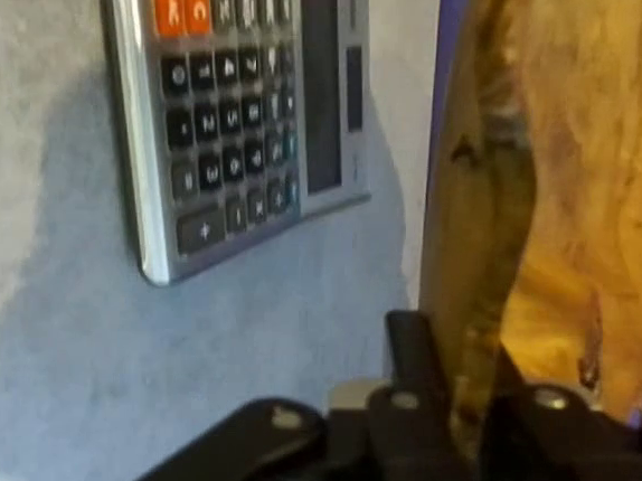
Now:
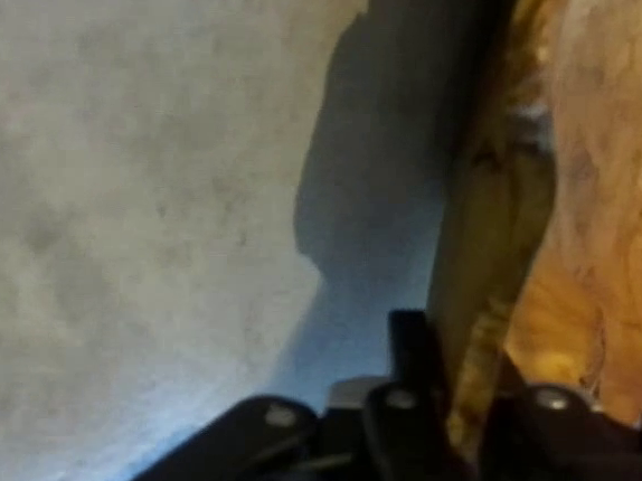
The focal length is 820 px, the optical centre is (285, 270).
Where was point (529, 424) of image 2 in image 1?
on the gripper
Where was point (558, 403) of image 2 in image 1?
on the gripper
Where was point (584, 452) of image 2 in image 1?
on the gripper
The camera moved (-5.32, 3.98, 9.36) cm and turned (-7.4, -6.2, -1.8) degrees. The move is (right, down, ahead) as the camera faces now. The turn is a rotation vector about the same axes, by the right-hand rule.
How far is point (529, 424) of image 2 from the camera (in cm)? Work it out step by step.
Same point in image 1: it moves with the camera, so can't triangulate
Depth by eye ≈ 12.0 cm
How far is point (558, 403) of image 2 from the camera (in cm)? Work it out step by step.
Same point in image 1: it moves with the camera, so can't triangulate
Depth by eye ≈ 12.6 cm
